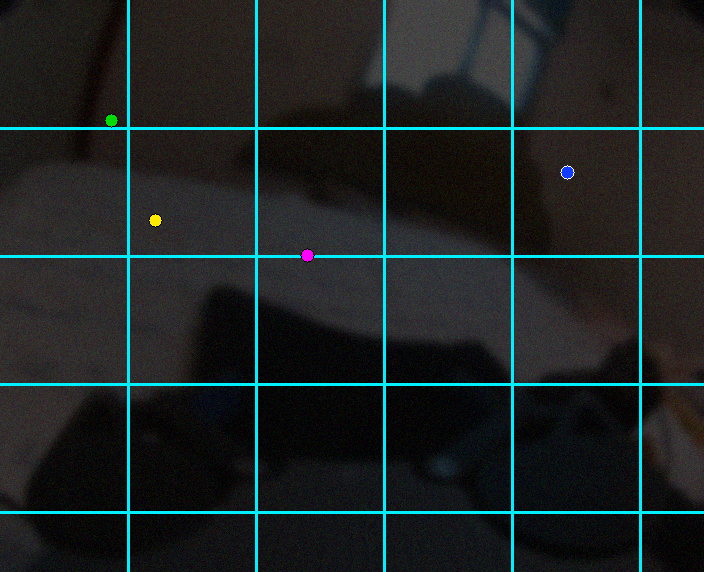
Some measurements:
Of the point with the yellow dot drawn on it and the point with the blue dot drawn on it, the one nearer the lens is the point with the yellow dot drawn on it.
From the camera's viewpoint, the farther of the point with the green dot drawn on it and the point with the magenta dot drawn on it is the point with the green dot drawn on it.
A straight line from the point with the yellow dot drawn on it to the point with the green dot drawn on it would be 122 centimeters long.
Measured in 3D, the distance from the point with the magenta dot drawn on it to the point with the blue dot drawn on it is 238 centimeters.
